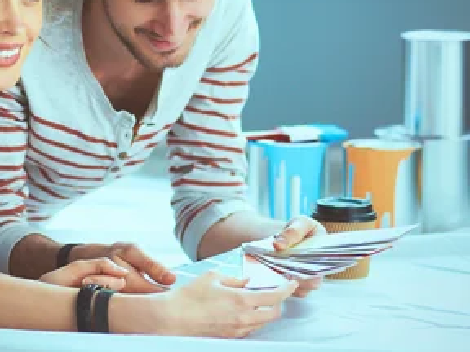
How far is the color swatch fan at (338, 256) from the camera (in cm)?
263.9
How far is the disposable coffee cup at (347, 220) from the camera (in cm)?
279.5
